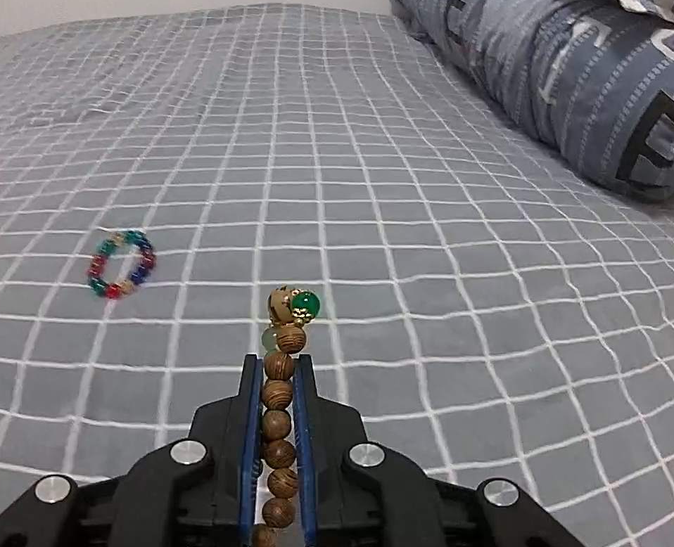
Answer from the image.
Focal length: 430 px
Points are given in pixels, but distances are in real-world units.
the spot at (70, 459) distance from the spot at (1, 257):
21 centimetres
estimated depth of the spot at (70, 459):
18 centimetres
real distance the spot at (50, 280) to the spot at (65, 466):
16 centimetres
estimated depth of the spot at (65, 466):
17 centimetres
